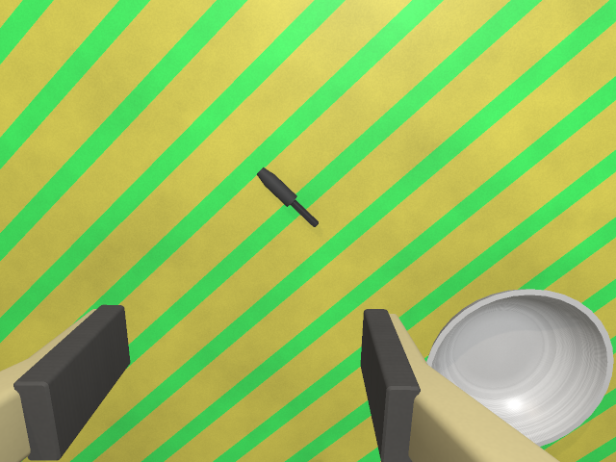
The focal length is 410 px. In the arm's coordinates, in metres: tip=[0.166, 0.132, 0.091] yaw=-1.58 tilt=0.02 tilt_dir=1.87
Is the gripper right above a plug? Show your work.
Plug: pixel (284, 194)
Spot straight below the gripper: (280, 231)
Gap right in the image ≈ 0.003 m
Gap up in the image ≈ 0.021 m
Image right, in the arm's axes = (cos(yaw), sin(yaw)) = (cos(-1.58), sin(-1.58)) = (-0.009, -1.000)
Image up, in the arm's axes = (-sin(yaw), cos(yaw)) = (1.000, -0.009)
Move = gap right · image right + gap up · image up = 0.003 · (-0.009, -1.000) + 0.021 · (1.000, -0.009) = (0.021, -0.003) m
New position = tip + move = (0.166, 0.132) + (0.021, -0.003) = (0.187, 0.129) m
Length of the move = √(0.021² + (-0.003)²) = 0.021 m
Lined up (within 0.02 m)? 0.021 ≥ 0.02, so no
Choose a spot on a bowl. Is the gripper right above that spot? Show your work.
Bowl: pixel (528, 360)
Spot straight below the gripper: (280, 231)
Gap right in the image ≈ 0.145 m
Gap up in the image ≈ -0.073 m
Image right, in the arm's axes = (cos(yaw), sin(yaw)) = (cos(-1.58), sin(-1.58)) = (-0.009, -1.000)
Image up, in the arm's axes = (-sin(yaw), cos(yaw)) = (1.000, -0.009)
Move = gap right · image right + gap up · image up = 0.145 · (-0.009, -1.000) + (-0.073) · (1.000, -0.009) = (-0.074, -0.144) m
New position = tip + move = (0.166, 0.132) + (-0.074, -0.144) = (0.092, -0.012) m
Length of the move = √((-0.074)² + (-0.144)²) = 0.162 m
Lined up (within 0.02 m)? 0.162 ≥ 0.02, so no
